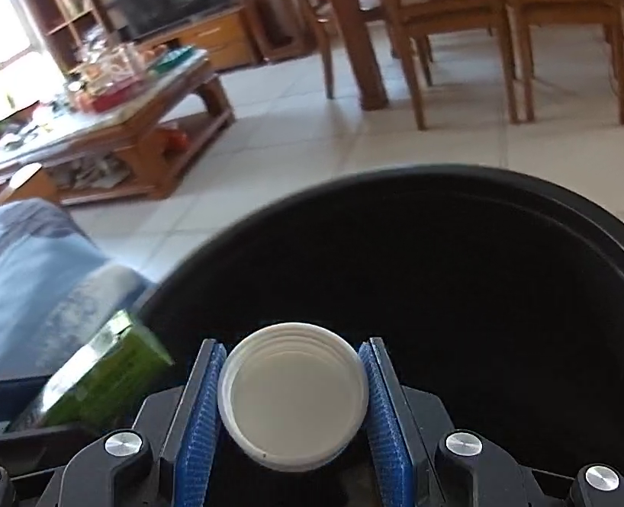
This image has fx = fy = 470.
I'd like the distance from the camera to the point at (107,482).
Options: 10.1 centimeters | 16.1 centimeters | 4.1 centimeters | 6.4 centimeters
6.4 centimeters
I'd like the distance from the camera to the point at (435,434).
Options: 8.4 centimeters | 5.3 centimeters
8.4 centimeters
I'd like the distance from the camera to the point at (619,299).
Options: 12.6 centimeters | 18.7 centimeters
18.7 centimeters
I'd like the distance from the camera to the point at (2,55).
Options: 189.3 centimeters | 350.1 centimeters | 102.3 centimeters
350.1 centimeters
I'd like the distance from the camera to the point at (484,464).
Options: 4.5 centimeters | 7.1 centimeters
7.1 centimeters
